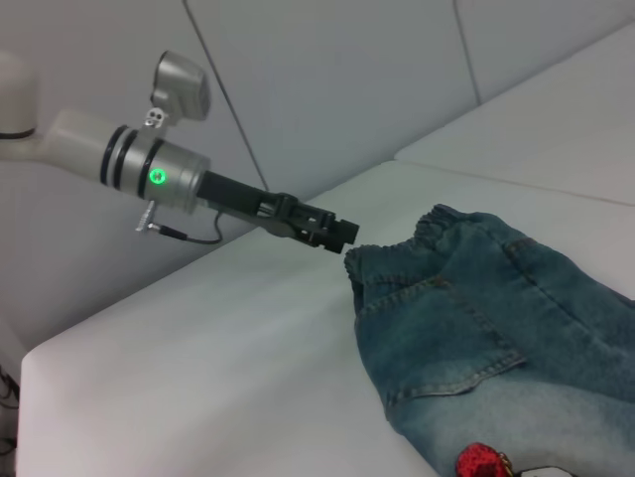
**Question:** Is the distance from the camera to the surface at [308, 120] smaller than the distance from the camera to the surface at [206, 458]?
[A] Yes
[B] No
**Answer:** B

**Question:** Camera-to-surface at [96, 49] range?
[A] 743 mm
[B] 1354 mm
**Answer:** A

**Question:** What's the distance from my viewpoint to the surface at [116, 206]?
[A] 1239 mm
[B] 538 mm
[C] 817 mm
**Answer:** C

**Question:** What is the direct line distance between the surface at [96, 49] and the surface at [302, 156]?
[A] 308 mm
[B] 171 mm
**Answer:** A

**Question:** How far apart, point to point, are the surface at [84, 420] and the surface at [308, 120]?
[A] 321 mm
[B] 765 mm
[C] 495 mm
**Answer:** C

**Question:** What's the z-distance of the surface at [302, 156] from the camera?
[A] 1712 mm
[B] 894 mm
[C] 467 mm
**Answer:** B

**Question:** how far is the surface at [110, 245] from the surface at [206, 458] in real life
[A] 451 mm
[B] 710 mm
[C] 287 mm
**Answer:** A

**Question:** From the camera, how far is the surface at [110, 245]?
[A] 1488 mm
[B] 847 mm
**Answer:** B

